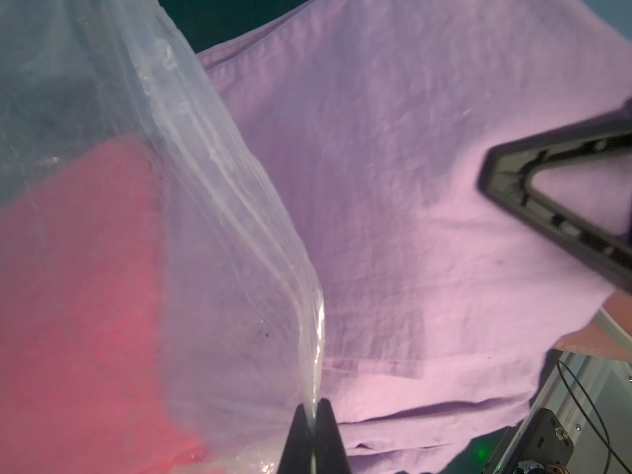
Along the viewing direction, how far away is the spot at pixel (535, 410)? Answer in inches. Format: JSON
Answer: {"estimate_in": 14.1}
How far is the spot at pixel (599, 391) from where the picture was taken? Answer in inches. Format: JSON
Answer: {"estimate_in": 15.9}
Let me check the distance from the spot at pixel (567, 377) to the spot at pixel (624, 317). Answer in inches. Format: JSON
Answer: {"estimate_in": 9.7}
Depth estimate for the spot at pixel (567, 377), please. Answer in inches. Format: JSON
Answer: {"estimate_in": 15.3}
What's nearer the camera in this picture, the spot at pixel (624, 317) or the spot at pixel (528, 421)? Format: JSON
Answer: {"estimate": "spot at pixel (624, 317)"}
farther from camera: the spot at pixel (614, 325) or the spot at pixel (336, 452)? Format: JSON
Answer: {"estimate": "spot at pixel (614, 325)"}
